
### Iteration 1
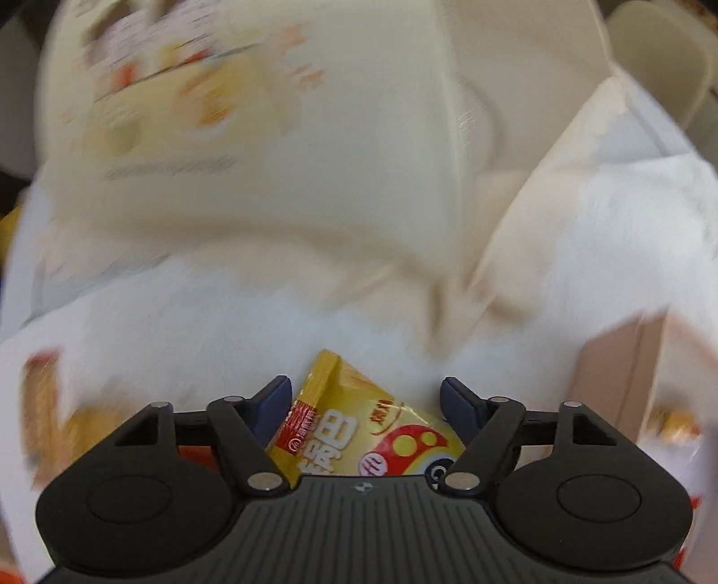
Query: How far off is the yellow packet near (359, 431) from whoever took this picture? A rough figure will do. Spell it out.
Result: thirteen centimetres
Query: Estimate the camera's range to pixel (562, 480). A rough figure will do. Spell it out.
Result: five centimetres
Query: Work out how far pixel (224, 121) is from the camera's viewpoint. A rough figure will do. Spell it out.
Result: fourteen centimetres
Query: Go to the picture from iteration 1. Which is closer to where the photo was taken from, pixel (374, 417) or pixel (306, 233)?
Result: pixel (374, 417)
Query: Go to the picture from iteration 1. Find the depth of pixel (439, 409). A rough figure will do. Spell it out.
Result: fourteen centimetres

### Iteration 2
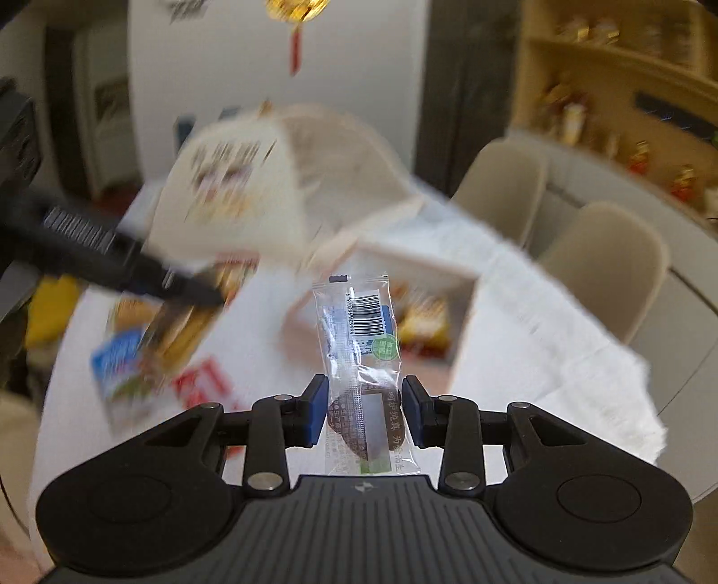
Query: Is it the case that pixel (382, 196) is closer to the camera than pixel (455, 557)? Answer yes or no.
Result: no
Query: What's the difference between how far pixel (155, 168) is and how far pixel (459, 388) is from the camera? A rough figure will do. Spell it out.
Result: one hundred twenty-three centimetres
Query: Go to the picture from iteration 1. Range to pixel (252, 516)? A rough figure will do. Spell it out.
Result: five centimetres
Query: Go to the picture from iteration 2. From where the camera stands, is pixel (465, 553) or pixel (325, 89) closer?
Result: pixel (465, 553)

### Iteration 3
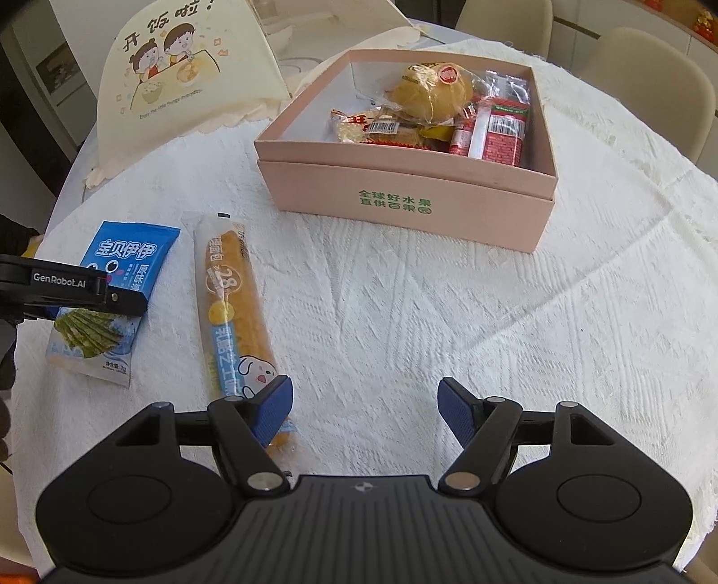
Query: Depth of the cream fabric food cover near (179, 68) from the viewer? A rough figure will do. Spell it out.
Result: thirty-three centimetres
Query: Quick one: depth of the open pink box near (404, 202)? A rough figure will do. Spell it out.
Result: twenty-one centimetres
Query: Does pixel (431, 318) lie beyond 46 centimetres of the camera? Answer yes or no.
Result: no
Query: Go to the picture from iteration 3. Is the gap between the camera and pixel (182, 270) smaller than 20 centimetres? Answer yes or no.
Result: no
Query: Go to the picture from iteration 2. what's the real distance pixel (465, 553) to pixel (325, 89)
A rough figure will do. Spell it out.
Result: two hundred sixteen centimetres
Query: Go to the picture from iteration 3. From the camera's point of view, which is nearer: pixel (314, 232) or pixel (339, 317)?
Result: pixel (339, 317)
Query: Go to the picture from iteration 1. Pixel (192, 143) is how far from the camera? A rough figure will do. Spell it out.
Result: fifteen centimetres
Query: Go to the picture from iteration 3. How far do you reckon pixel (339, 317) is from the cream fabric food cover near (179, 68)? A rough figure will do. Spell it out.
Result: forty-four centimetres
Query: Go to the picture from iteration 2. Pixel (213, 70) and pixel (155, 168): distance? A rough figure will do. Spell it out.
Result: sixty-eight centimetres
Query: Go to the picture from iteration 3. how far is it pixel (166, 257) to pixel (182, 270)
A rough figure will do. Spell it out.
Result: three centimetres
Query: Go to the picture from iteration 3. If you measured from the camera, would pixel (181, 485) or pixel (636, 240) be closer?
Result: pixel (181, 485)
